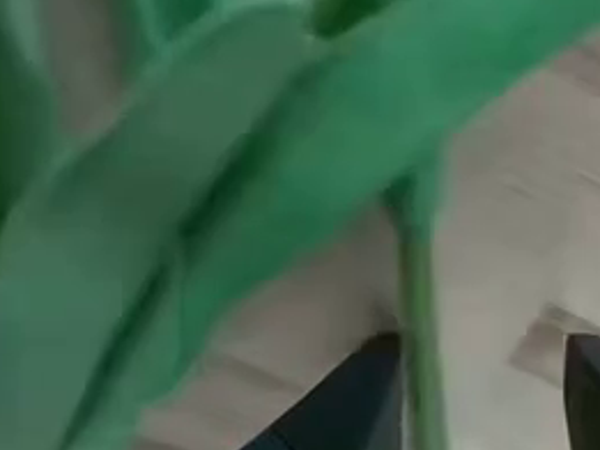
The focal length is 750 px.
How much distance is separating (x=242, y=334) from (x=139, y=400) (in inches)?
0.67

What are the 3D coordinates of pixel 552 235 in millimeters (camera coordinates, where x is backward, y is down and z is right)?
(-107, 1, 38)

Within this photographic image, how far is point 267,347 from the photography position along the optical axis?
11.4 centimetres

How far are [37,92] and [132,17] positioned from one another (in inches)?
0.60

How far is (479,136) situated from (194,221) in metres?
0.04

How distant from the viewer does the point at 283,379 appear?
11.6 centimetres

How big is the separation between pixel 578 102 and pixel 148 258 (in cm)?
6.2

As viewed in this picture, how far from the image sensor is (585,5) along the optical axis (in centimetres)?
9.5

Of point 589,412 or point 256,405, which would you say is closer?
point 589,412

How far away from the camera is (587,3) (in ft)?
0.31

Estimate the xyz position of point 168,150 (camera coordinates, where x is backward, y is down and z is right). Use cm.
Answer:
(-9.6, -0.9, -1.5)

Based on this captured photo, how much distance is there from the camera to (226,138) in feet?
0.32

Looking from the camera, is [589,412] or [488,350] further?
[488,350]

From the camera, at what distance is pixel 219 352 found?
11.3cm

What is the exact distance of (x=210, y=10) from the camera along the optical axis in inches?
3.69

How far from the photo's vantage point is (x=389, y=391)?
8.5cm

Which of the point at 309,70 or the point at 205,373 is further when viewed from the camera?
the point at 205,373

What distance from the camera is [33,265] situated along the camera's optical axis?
0.10 m

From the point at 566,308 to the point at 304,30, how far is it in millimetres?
58

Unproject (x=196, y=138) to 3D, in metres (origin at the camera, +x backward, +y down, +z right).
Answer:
(-0.096, -0.010, -0.012)

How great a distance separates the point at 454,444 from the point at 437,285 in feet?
0.10
